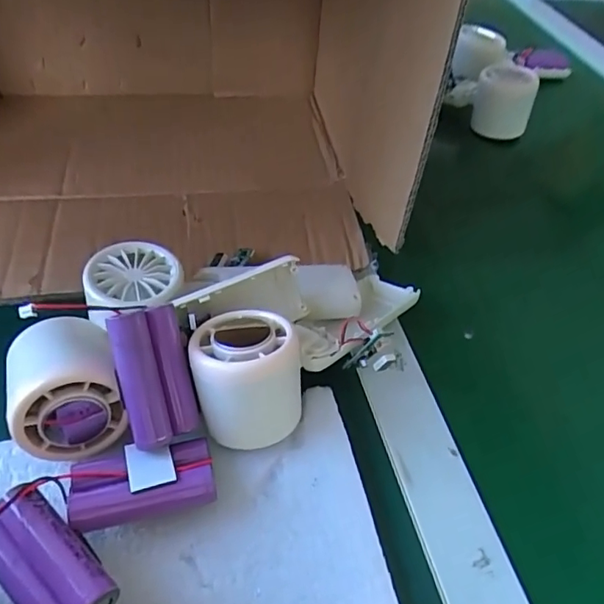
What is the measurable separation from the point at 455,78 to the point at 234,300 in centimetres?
41.6

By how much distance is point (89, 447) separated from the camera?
27.4cm

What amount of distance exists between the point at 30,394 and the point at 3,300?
13.5cm

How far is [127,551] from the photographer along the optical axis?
251 millimetres

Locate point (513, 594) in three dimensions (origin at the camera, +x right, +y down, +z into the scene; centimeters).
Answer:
(10.3, 14.2, 25.8)

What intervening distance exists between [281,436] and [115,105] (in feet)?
1.34

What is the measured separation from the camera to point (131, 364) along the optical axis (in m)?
0.25

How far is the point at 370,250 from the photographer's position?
1.285 feet

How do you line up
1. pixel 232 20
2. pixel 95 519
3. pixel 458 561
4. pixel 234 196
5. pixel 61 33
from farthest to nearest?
pixel 232 20
pixel 61 33
pixel 234 196
pixel 458 561
pixel 95 519

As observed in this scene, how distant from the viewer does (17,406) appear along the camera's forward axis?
248 mm

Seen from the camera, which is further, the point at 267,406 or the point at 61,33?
the point at 61,33

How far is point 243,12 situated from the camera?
618 millimetres

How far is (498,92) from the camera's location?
1.711 feet

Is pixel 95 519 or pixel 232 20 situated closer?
pixel 95 519

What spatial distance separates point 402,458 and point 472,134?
1.280ft

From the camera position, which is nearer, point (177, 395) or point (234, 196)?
point (177, 395)

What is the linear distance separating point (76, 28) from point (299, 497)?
518 mm

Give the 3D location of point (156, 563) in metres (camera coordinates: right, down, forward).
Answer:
(-0.068, 0.122, 0.250)

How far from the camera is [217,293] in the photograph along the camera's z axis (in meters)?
0.29

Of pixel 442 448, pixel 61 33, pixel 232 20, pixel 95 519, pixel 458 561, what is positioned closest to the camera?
pixel 95 519

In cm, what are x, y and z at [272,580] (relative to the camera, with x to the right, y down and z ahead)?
(-1.4, 12.8, 24.6)

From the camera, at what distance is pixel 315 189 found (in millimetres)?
471

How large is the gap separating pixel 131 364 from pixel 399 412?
157 mm
